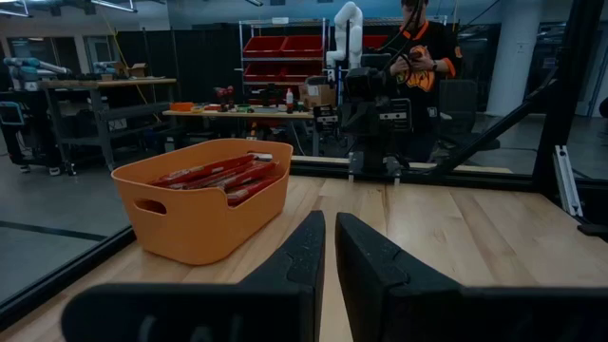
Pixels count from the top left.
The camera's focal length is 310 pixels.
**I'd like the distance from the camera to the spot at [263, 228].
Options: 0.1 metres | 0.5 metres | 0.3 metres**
0.5 metres

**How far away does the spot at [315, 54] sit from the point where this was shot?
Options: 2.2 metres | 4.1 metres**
4.1 metres

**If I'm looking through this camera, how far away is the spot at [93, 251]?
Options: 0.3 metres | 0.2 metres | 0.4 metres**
0.4 metres

